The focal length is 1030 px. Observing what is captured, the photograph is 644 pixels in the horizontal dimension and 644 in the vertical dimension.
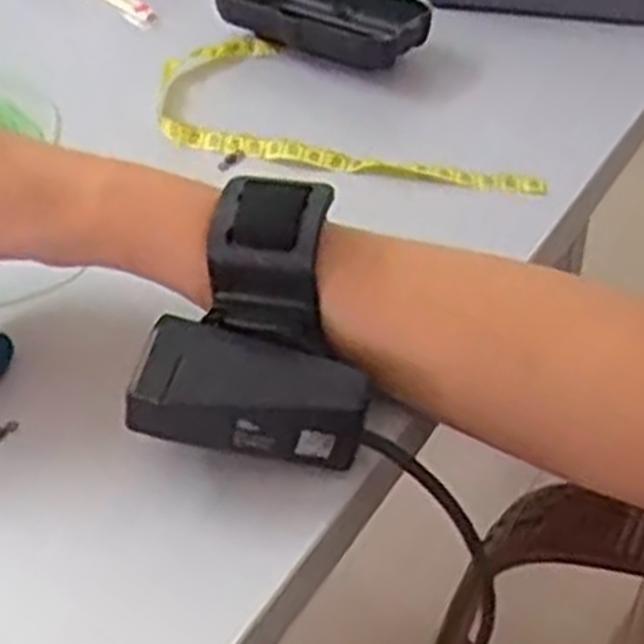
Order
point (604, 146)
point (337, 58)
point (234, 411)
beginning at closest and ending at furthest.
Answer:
point (234, 411)
point (337, 58)
point (604, 146)

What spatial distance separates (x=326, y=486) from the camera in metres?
0.323

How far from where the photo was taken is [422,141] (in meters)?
0.521

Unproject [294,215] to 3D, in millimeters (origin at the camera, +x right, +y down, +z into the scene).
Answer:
(-9, -33, 323)

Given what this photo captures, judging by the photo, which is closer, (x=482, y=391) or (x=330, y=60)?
(x=482, y=391)

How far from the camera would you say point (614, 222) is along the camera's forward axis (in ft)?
5.288

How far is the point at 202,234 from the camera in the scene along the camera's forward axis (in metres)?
0.332

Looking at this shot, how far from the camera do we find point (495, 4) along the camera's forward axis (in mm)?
526

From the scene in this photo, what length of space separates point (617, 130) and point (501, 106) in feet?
0.235

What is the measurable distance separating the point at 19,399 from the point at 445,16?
0.970 feet

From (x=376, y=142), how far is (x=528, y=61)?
0.091 m

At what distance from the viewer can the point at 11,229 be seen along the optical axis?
327mm

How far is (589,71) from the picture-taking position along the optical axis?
21.07 inches

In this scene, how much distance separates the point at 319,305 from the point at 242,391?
38 mm

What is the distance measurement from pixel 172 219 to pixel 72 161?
36mm

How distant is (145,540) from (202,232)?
0.317 feet

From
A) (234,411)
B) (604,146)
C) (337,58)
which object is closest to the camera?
(234,411)

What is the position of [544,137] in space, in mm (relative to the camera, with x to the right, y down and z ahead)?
(119, -99, 541)

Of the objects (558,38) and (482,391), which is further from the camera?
(558,38)

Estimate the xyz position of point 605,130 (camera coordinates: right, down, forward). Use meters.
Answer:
(0.155, -0.104, 0.547)

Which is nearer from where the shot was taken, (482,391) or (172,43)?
(482,391)

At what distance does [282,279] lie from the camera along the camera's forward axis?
325 millimetres

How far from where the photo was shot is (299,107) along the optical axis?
533 millimetres
